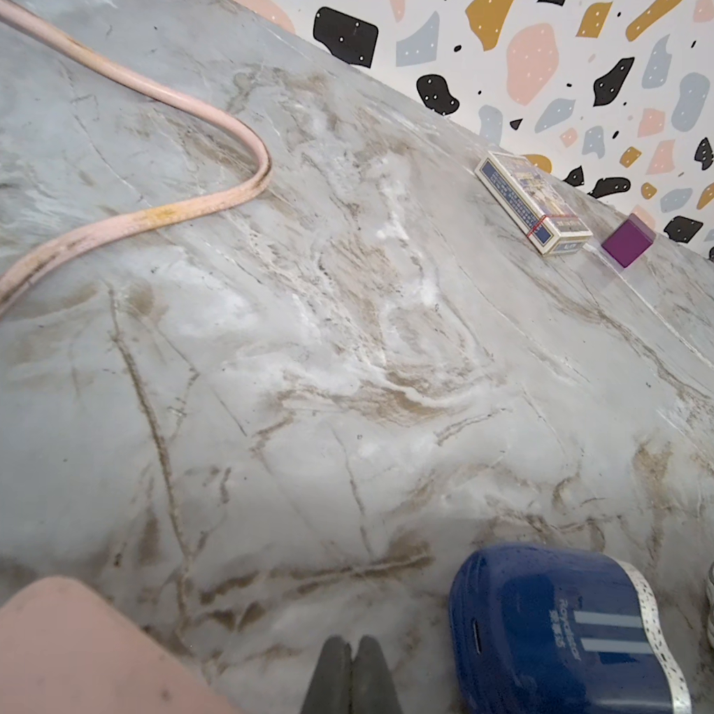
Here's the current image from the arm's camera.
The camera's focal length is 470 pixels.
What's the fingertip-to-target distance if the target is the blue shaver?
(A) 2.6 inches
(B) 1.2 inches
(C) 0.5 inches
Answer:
(A)
